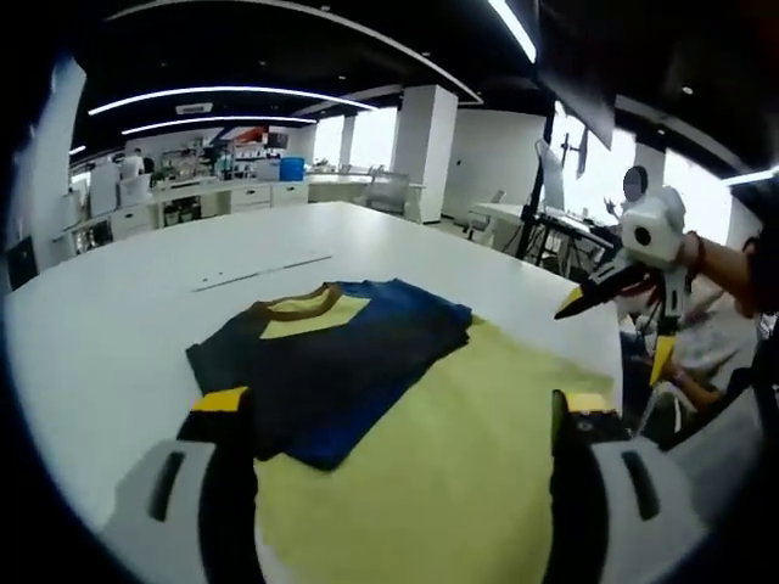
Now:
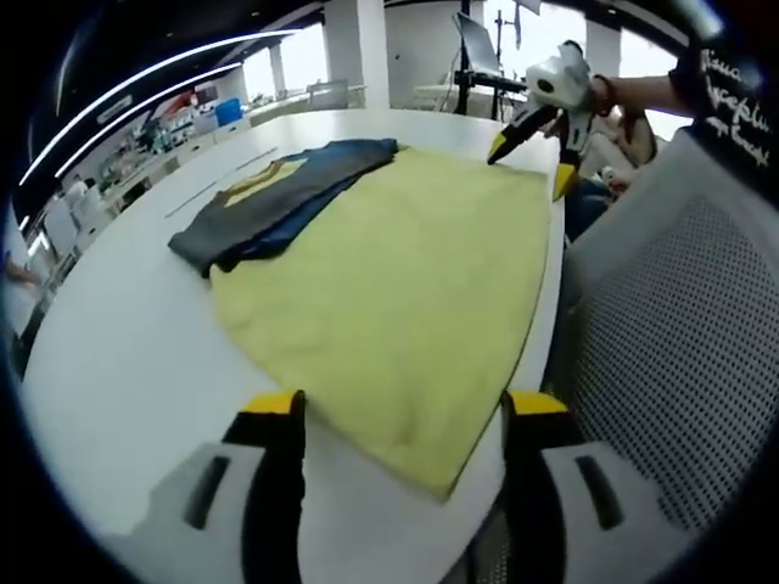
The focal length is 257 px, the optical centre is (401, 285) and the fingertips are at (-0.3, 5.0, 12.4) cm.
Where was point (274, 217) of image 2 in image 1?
[326, 400]
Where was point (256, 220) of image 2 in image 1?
[301, 395]
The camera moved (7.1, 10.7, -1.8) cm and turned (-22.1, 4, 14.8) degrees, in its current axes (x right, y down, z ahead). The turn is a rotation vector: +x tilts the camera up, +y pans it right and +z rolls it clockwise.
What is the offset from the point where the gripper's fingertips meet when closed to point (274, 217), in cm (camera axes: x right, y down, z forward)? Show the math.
Same point in image 1: (326, 400)
Lens distortion: too large to triangulate
Depth ≈ 24.0 cm
Right of the camera ≈ -13.3 cm
Down from the camera ≈ -7.2 cm
From the fingertips = (right, down, depth) - fingertips = (-13.3, -7.2, 24.0) - (-0.3, 5.0, 12.4) = (-13.0, -12.2, 11.6) cm
Would the fingertips close on that exact spot? no
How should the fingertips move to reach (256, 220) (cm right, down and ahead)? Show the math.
Same point in image 1: (301, 395)
Lens distortion: too large to triangulate
Depth ≈ 23.9 cm
Right of the camera ≈ -15.6 cm
Down from the camera ≈ -7.0 cm
From the fingertips = (right, down, depth) - fingertips = (-15.6, -7.0, 23.9) - (-0.3, 5.0, 12.4) = (-15.3, -12.0, 11.5) cm
Would the fingertips close on that exact spot? no
